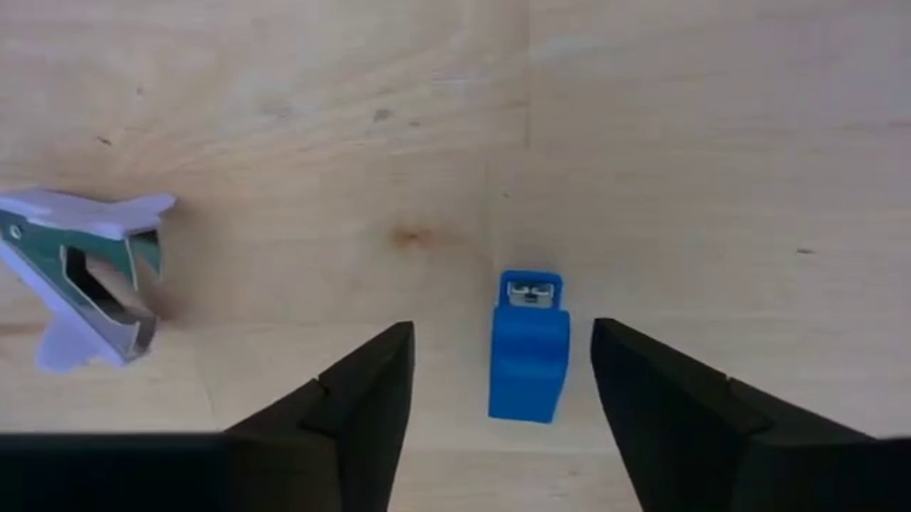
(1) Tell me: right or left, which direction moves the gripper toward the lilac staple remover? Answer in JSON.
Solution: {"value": "left"}
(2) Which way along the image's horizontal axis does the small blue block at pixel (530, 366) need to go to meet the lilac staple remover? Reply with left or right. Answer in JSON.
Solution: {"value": "left"}
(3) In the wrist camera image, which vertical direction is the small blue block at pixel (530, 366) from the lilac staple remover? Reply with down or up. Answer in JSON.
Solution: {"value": "down"}
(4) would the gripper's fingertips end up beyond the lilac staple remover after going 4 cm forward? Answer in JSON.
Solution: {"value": true}
